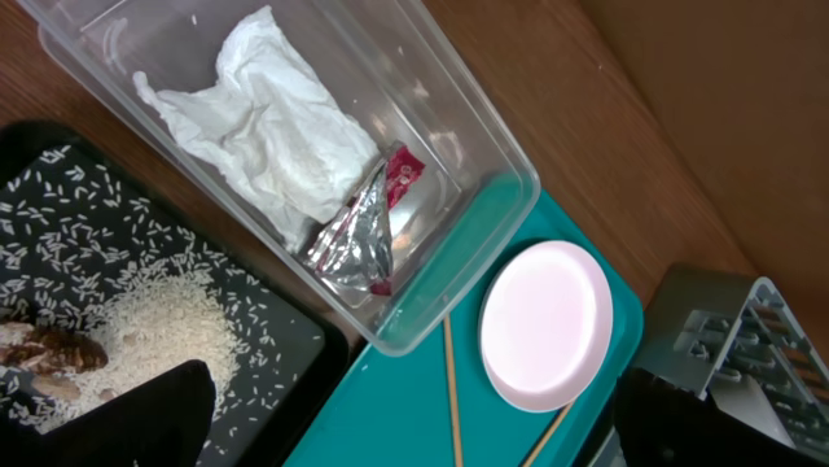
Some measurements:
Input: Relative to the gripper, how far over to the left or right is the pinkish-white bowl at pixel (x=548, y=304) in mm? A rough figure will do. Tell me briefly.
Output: 150 mm right, more or less.
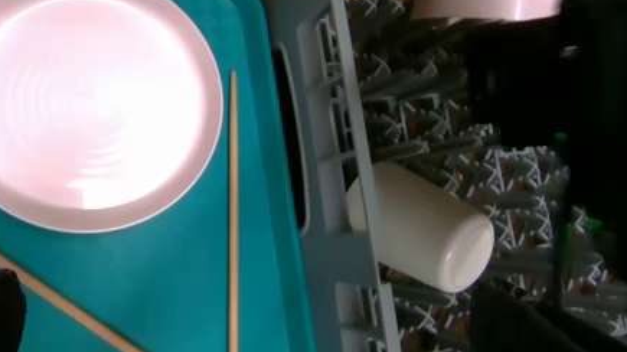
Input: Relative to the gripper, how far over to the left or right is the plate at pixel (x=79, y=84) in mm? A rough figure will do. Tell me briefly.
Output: 121 mm left, more or less.
